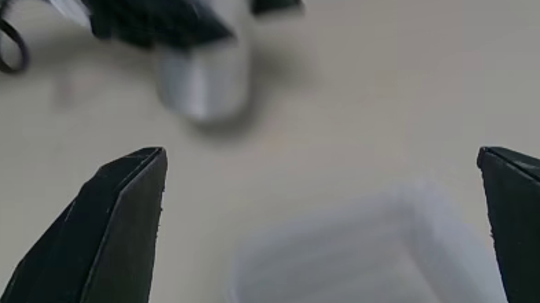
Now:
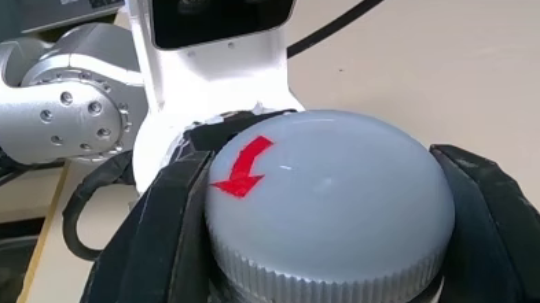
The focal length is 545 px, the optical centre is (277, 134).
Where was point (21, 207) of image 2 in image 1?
out of view
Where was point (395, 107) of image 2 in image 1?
hidden
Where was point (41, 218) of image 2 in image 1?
out of view
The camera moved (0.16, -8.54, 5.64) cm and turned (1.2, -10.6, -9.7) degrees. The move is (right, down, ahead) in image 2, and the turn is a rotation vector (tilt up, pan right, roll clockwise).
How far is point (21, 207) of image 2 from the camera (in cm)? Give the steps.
In image 1: out of view, so can't triangulate
Depth ≈ 118.2 cm
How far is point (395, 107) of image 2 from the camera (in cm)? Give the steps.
In image 1: hidden, so can't triangulate
Depth ≈ 46.1 cm
